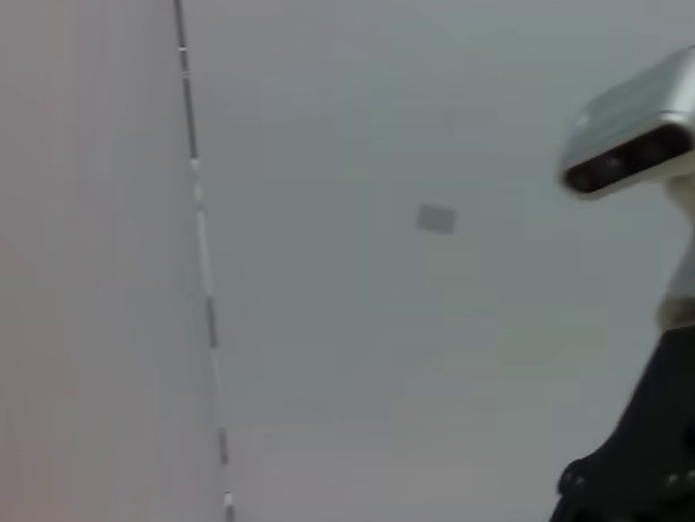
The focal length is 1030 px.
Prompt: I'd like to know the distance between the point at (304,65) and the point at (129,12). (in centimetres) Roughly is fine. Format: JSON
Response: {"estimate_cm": 14}

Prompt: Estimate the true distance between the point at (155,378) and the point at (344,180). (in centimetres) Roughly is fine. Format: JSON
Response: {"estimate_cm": 21}

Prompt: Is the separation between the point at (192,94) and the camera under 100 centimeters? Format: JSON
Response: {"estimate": true}

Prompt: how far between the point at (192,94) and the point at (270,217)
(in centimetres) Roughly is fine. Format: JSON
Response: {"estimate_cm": 12}

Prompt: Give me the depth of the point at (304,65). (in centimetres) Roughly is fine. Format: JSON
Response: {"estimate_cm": 82}

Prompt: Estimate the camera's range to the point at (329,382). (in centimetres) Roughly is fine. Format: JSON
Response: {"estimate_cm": 84}

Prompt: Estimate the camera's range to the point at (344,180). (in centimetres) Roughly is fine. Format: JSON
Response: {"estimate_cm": 82}

